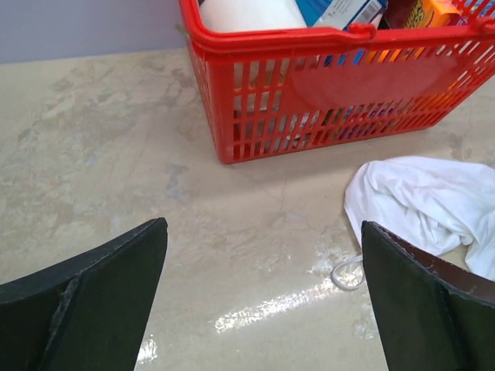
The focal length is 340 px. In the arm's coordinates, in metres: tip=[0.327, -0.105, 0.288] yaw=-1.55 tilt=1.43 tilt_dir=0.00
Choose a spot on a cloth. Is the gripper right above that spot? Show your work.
Cloth: pixel (441, 204)
Going straight down, the gripper lands at: (236, 329)
Error right in the image ≈ 0.271 m
Error up in the image ≈ 0.161 m
Image right, in the arm's axes = (cos(yaw), sin(yaw)) = (cos(-1.55), sin(-1.55)) = (0.021, -1.000)
Image up, in the arm's axes = (-sin(yaw), cos(yaw)) = (1.000, 0.021)
Move = error right × image right + error up × image up = 0.271 × (0.021, -1.000) + 0.161 × (1.000, 0.021) = (0.167, -0.268) m
Target = tip + move = (0.327, -0.105) + (0.167, -0.268) = (0.494, -0.373) m
Length of the move = √(0.167² + (-0.268)²) = 0.316 m
Lined up (within 0.02 m)? 0.316 ≥ 0.02, so no
